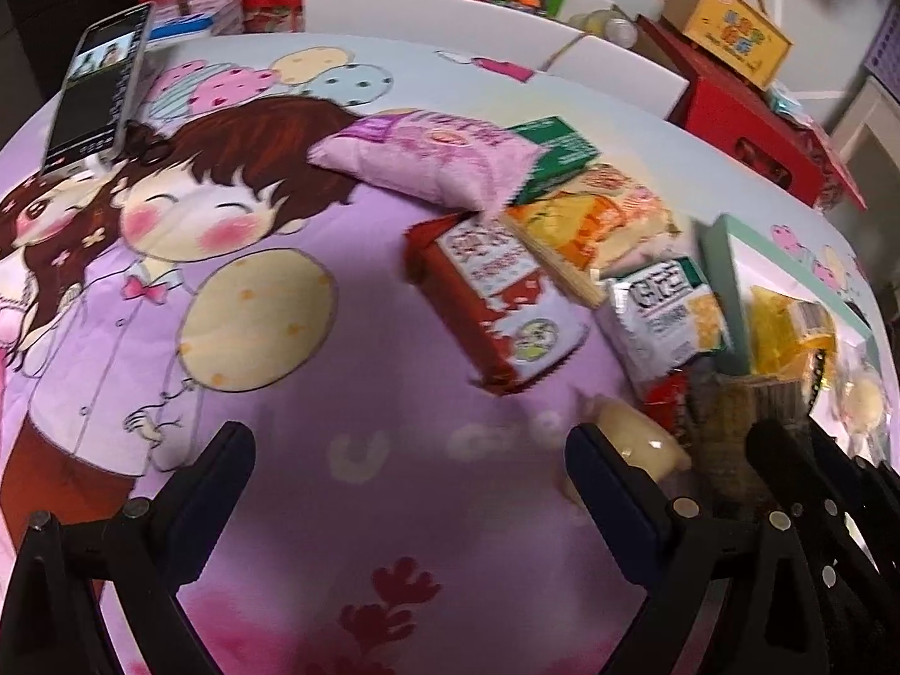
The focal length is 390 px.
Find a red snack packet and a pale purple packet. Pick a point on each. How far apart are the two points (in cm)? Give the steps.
Red snack packet: pixel (498, 303), depth ≈ 14.0 cm
Pale purple packet: pixel (446, 161), depth ≈ 14.2 cm
Gap in the image plane ≈ 5.9 cm
Depth gap = 14.2 - 14.0 = 0.2 cm
Total distance = √(gap in the image plane² + depth gap²) = √(5.9² + 0.2²) = 5.9 cm
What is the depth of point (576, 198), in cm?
15.9
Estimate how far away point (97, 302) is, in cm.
14.1
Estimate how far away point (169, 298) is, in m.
0.146
